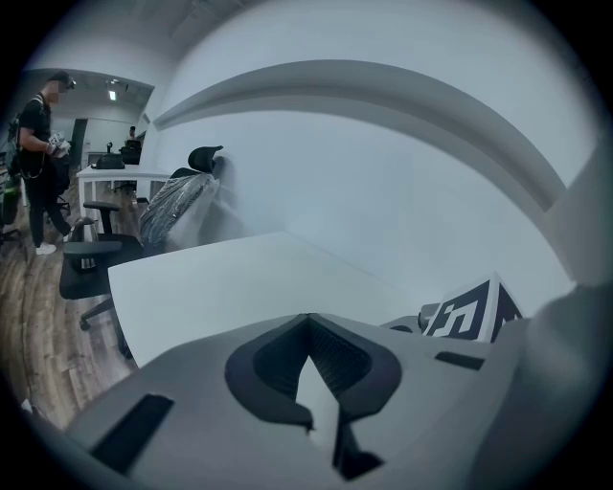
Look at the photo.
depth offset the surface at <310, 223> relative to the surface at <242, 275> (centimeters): 32.0
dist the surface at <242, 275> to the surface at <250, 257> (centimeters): 7.8
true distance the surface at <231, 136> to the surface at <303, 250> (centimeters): 86.3
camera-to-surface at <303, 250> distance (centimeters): 54.7
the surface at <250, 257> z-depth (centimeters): 37.1
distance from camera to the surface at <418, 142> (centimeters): 38.4
